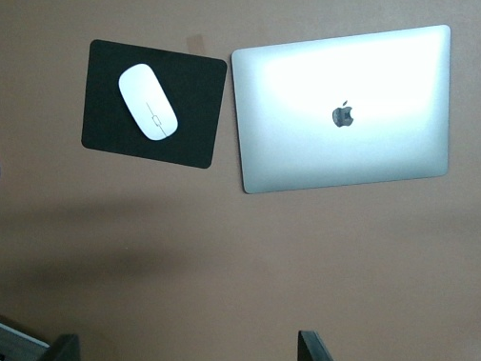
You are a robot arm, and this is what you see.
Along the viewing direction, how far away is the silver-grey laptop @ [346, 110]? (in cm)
53.3 centimetres

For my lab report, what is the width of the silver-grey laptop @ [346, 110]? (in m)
0.209 metres

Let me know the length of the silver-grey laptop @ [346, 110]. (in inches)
11.9 inches

